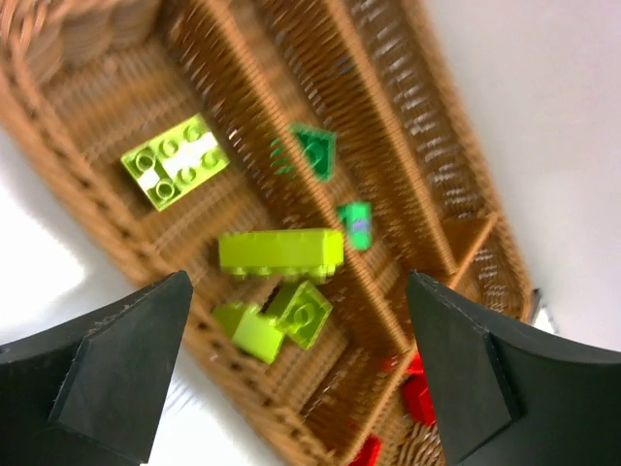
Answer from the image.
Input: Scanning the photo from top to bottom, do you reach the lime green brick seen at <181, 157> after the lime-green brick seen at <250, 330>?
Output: no
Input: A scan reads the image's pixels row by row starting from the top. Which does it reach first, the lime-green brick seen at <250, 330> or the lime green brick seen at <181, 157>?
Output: the lime green brick
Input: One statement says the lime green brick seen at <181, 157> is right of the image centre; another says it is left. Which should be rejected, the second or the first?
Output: the first
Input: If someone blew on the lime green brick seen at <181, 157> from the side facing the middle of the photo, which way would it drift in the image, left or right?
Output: left
